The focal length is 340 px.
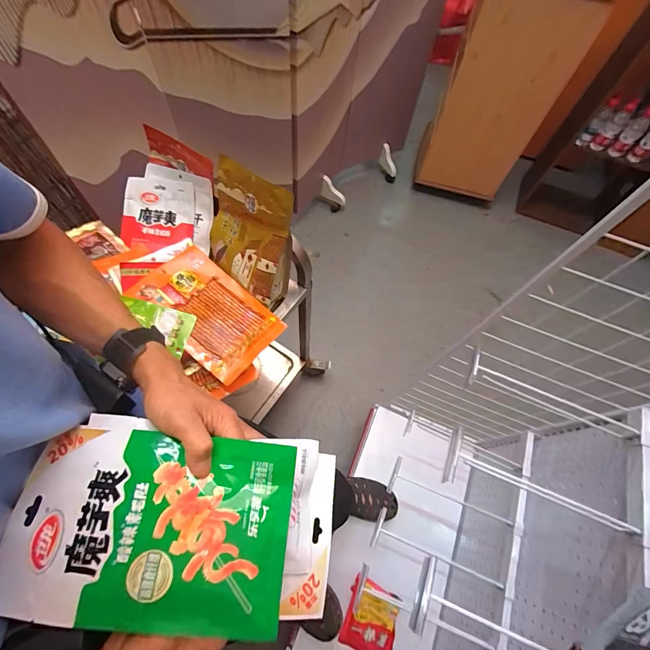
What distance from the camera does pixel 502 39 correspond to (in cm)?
121.0

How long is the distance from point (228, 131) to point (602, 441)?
142.1 cm

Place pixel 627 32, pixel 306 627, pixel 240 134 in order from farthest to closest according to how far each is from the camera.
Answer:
pixel 627 32 > pixel 240 134 > pixel 306 627

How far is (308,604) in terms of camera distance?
1.110 feet

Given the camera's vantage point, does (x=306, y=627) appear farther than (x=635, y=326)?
Yes

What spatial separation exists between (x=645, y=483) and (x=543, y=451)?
328mm

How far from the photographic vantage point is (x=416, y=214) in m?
1.829

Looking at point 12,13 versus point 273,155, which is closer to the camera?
point 12,13

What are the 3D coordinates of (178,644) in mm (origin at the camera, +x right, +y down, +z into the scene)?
(-126, 275, 288)

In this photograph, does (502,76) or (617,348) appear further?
(502,76)

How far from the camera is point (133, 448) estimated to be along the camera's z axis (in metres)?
0.319

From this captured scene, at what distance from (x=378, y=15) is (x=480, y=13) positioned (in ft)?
1.160

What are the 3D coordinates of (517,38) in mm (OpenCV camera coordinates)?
(669, -1000, 1184)

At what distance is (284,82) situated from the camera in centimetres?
109.3

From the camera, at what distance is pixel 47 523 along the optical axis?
0.952 ft

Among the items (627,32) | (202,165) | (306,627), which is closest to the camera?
(202,165)

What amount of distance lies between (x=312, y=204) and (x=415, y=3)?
0.865 metres

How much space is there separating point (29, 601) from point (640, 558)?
727 millimetres

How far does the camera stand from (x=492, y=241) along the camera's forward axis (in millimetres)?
1728

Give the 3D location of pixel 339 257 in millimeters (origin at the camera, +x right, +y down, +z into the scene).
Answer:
(70, -335, 1675)

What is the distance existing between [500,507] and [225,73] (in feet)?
5.046

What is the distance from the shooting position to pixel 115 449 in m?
0.319

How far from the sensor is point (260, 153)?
50.98 inches
